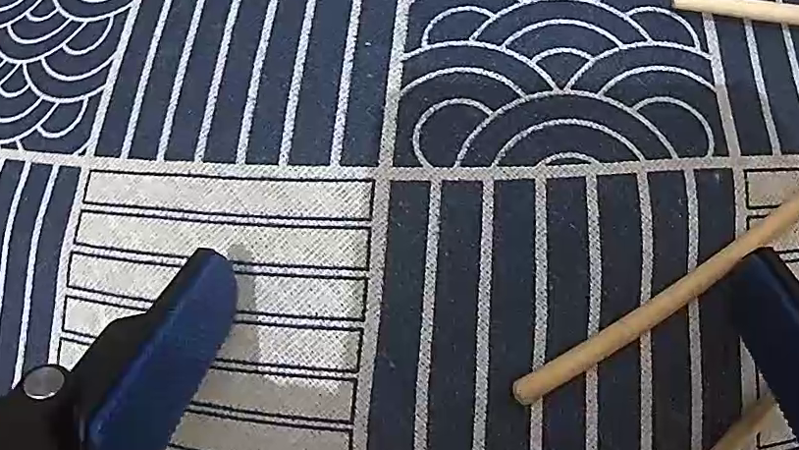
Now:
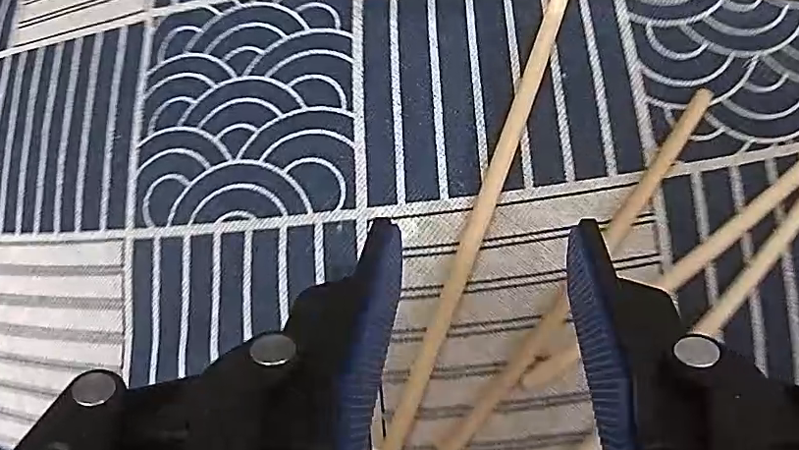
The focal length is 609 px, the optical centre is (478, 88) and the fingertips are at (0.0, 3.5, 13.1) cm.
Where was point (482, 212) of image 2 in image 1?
out of view
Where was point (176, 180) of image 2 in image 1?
[469, 106]
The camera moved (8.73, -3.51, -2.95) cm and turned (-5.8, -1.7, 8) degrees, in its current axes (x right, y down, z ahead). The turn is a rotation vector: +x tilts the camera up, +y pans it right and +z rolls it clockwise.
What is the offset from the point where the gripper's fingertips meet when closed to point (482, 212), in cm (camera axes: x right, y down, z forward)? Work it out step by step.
In image 1: out of view, so can't triangulate
Estimated depth ≈ 14.5 cm
Right of the camera = (x - centre x) · depth / focal length = (482 - 478) · 14.5 / 609 = 0.1 cm
Down from the camera = (y - centre y) · depth / focal length = (212 - 88) · 14.5 / 609 = 3.0 cm
Offset = (right, down, depth) - fingertips = (0.1, 3.0, 14.5) - (0.0, 3.5, 13.1) = (0.1, -0.5, 1.4) cm
Between the fingers? no
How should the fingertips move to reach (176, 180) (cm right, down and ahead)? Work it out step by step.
In image 1: (469, 106)
Lens distortion: too large to triangulate
Estimated depth ≈ 15.6 cm
Right of the camera ≈ -8.6 cm
Down from the camera ≈ 2.6 cm
Offset = (right, down, depth) - fingertips = (-8.6, 2.6, 15.6) - (0.0, 3.5, 13.1) = (-8.6, -0.9, 2.5) cm
Between the fingers? no
